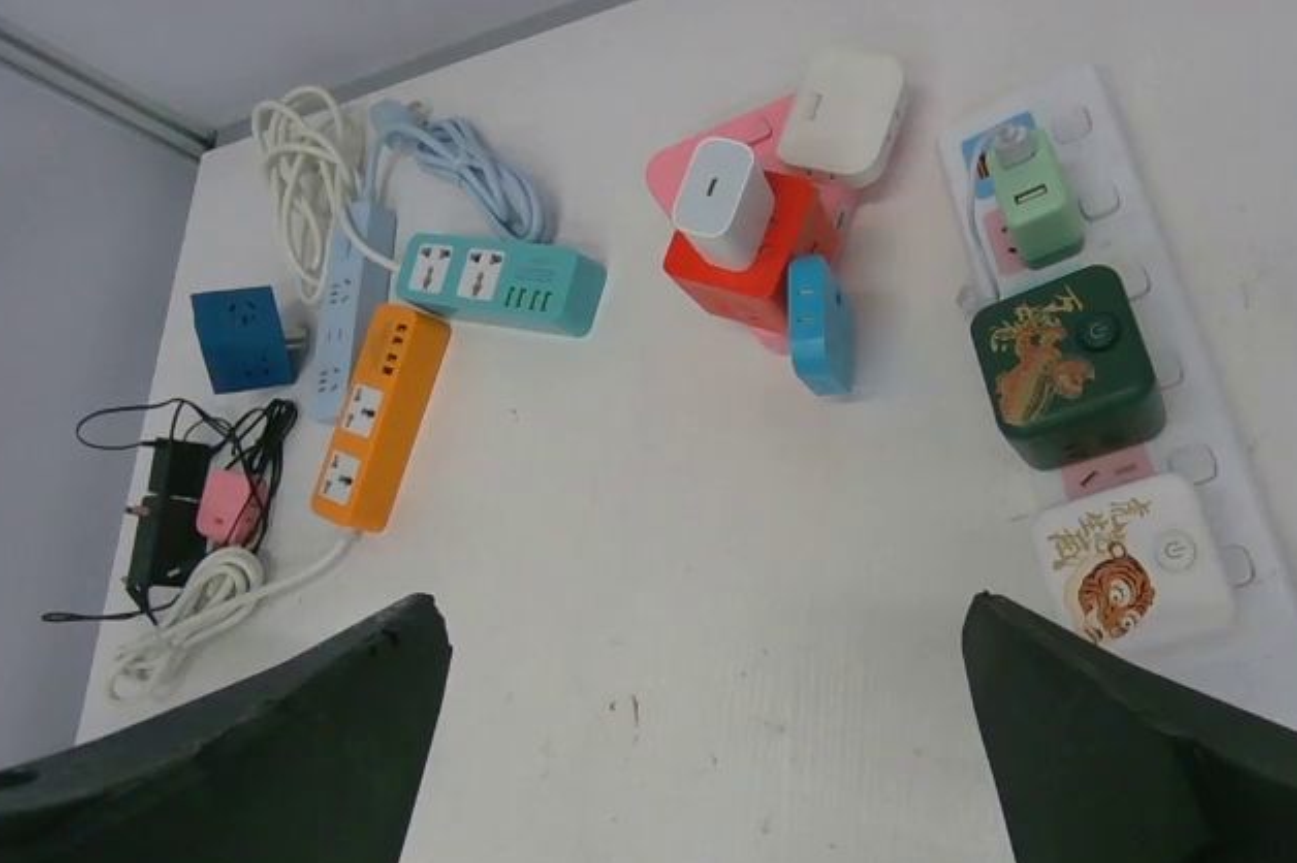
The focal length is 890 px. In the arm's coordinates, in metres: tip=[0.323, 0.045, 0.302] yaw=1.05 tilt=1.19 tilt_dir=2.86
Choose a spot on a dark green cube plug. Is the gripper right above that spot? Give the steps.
Dark green cube plug: pixel (1070, 378)
Spot straight below the gripper: (1045, 675)
Gap right in the image ~ 0.035 m
Gap up in the image ~ 0.101 m
Image right, in the arm's axes = (cos(yaw), sin(yaw)) = (cos(1.05), sin(1.05)) = (0.498, 0.867)
Image up, in the arm's axes = (-sin(yaw), cos(yaw)) = (-0.867, 0.498)
Move = gap right * image right + gap up * image up = 0.035 * (0.498, 0.867) + 0.101 * (-0.867, 0.498) = (-0.070, 0.081) m
Target = tip + move = (0.323, 0.045) + (-0.070, 0.081) = (0.253, 0.126) m
Distance to move = sqrt((-0.070)**2 + 0.081**2) = 0.107 m
Lined up (within 0.02 m)? 0.107 >= 0.02, so no
